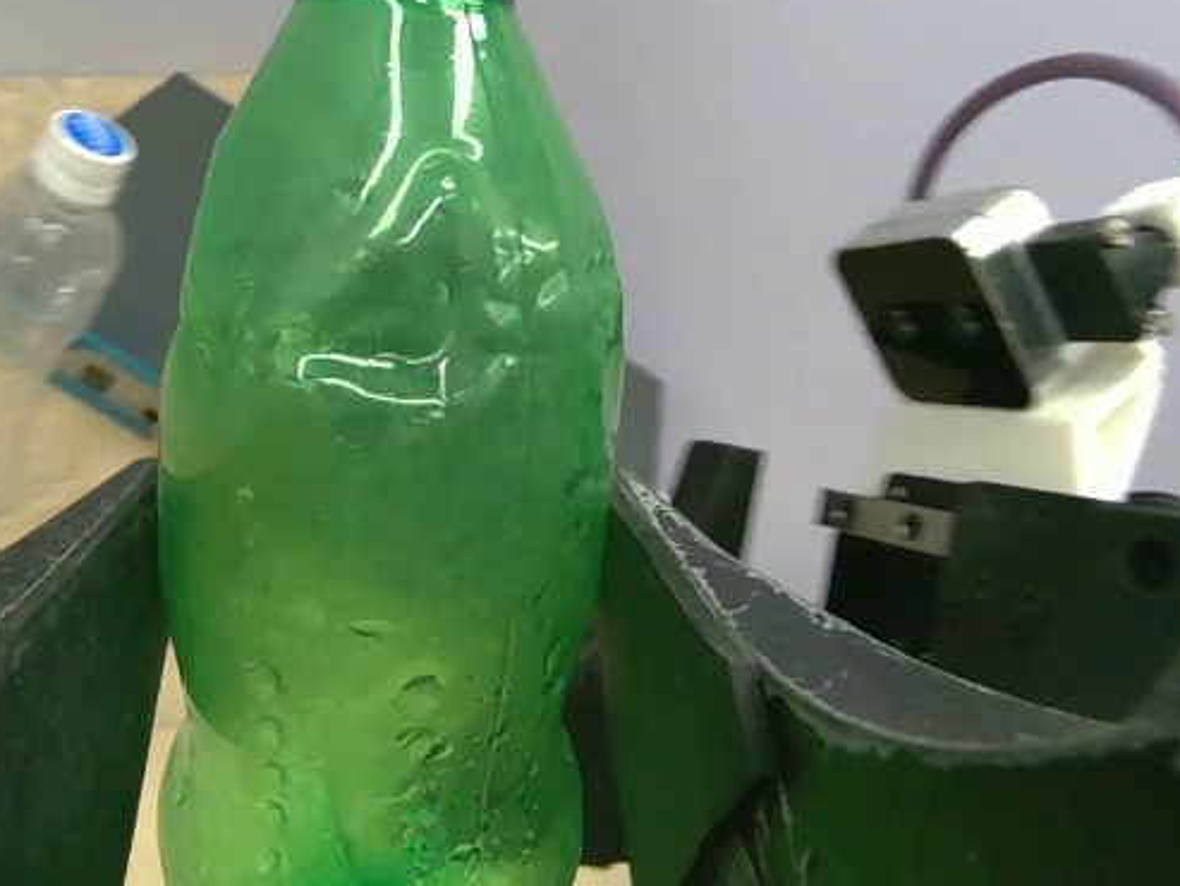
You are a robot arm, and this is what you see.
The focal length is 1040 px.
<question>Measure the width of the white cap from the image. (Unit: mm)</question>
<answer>30</answer>
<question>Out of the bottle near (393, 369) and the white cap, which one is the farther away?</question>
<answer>white cap</answer>
